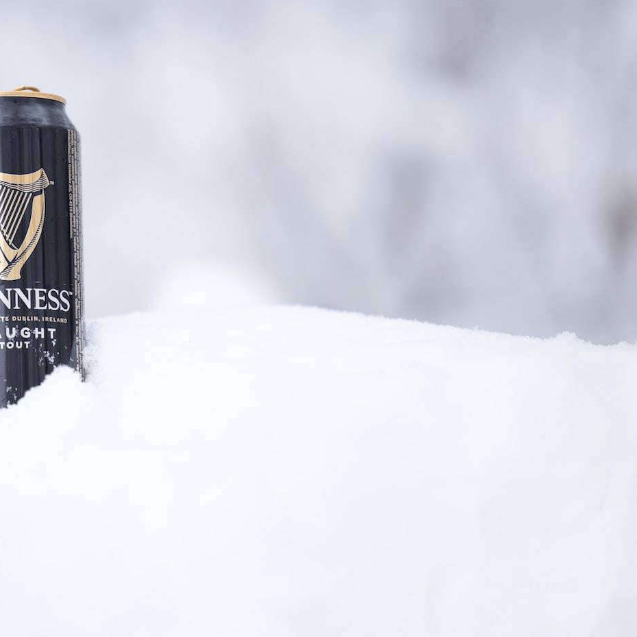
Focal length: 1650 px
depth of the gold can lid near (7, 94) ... 75.7 cm
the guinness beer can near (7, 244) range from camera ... 74.1 cm
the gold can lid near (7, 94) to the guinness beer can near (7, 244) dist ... 7.0 cm
